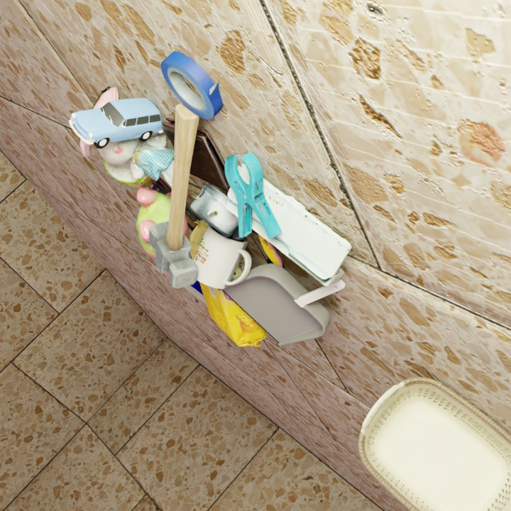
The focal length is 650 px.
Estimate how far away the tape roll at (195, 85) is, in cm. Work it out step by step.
Endpoints: (165, 58), (219, 111)
Real size ≈ 9.7 cm
Apparent size = sqrt((219 - 165)^2 + (111 - 58)^2) = 76 px
Distance from the camera = focal length * real size / apparent size = 650 * 9.7 / 76 = 83.0 cm
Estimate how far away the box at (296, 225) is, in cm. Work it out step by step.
Endpoints: (263, 184), (349, 252)
Real size ≈ 15.7 cm
Apparent size = sqrt((349 - 263)^2 + (252 - 184)^2) = 110 px
Distance from the camera = focal length * real size / apparent size = 650 * 15.7 / 110 = 92.8 cm
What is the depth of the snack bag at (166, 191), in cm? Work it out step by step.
Endpoints: (156, 180), (196, 224)
Real size ≈ 12.4 cm
Apparent size = sqrt((196 - 156)^2 + (224 - 180)^2) = 59 px
Distance from the camera = focal length * real size / apparent size = 650 * 12.4 / 59 = 136.6 cm
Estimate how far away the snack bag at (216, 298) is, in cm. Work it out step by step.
Endpoints: (194, 227), (259, 346)
Real size ≈ 26.3 cm
Apparent size = sqrt((259 - 194)^2 + (346 - 227)^2) = 136 px
Distance from the camera = focal length * real size / apparent size = 650 * 26.3 / 136 = 125.7 cm
